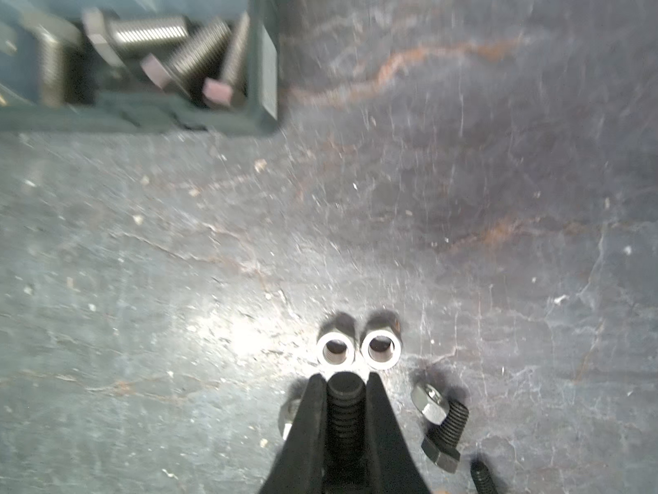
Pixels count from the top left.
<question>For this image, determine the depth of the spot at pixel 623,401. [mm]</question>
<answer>166</answer>
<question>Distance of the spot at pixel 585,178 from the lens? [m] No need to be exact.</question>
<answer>0.15</answer>
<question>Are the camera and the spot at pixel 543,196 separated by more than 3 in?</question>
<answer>Yep.</answer>
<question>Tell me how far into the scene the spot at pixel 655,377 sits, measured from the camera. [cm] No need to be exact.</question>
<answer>16</answer>
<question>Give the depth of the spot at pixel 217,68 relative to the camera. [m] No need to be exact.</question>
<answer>0.16</answer>
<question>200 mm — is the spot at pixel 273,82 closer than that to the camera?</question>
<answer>Yep.</answer>
